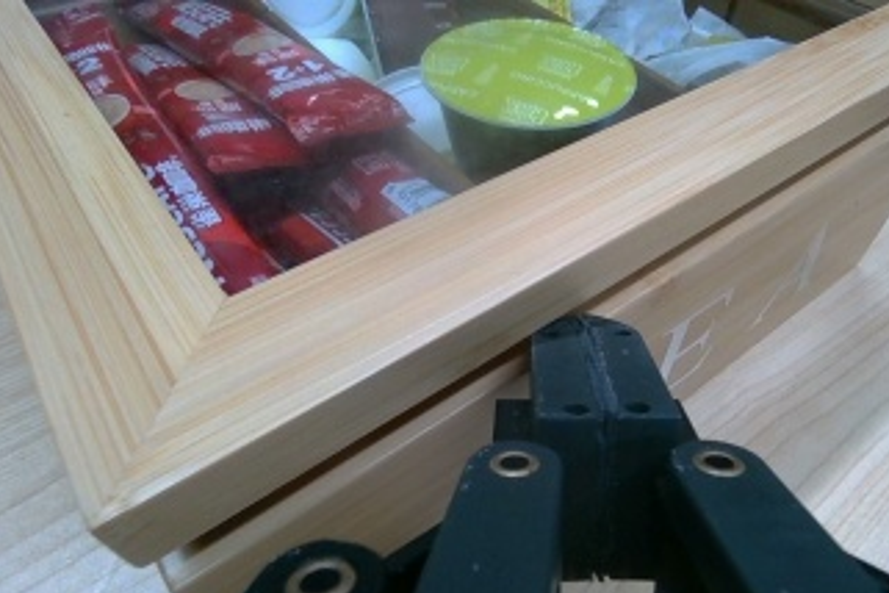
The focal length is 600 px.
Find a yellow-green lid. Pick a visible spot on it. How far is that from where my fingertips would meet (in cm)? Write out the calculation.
Where the fingertips would meet: pixel (572, 373), depth: about 11.4 cm
Yellow-green lid: pixel (522, 73), depth: about 14.4 cm
Forward = object depth - fingertip depth = 14.4 - 11.4 = 3.0 cm
Right of the fingertips: about -0.9 cm
Down from the fingertips: about -7.0 cm
Total distance = sqrt(forward^2 + right^2 + down^2) = sqrt(3.0^2 + (-0.9)^2 + (-7.0)^2) = 7.7 cm
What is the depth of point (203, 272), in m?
0.080
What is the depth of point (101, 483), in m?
0.061
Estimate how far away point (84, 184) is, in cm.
9.1
